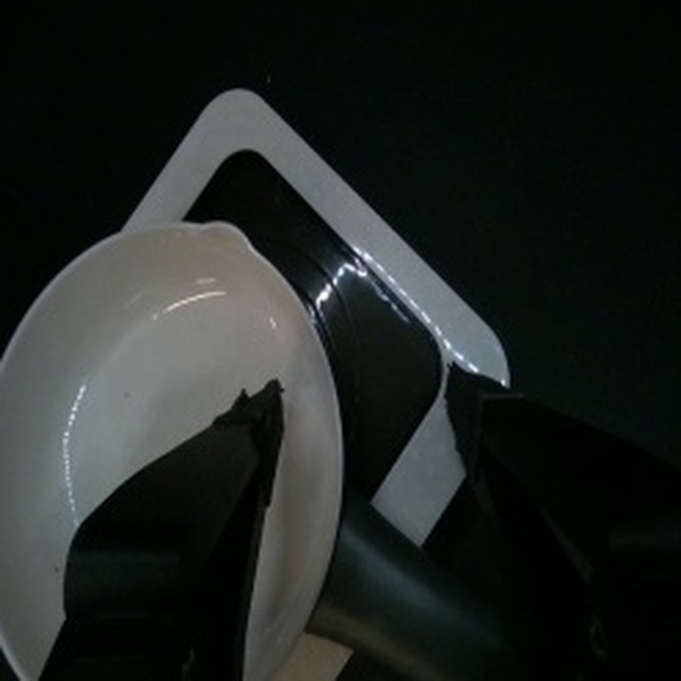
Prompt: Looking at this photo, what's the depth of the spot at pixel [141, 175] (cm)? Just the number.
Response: 21.9

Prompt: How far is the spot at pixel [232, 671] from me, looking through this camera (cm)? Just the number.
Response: 9.8

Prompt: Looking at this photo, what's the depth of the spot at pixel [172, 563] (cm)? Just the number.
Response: 7.0

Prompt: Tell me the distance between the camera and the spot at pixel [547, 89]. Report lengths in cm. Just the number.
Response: 18.6

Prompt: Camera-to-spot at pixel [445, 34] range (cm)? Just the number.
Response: 20.1

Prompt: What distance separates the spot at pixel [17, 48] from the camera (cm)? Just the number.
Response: 25.3

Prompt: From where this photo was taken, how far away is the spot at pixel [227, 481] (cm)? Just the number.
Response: 9.1

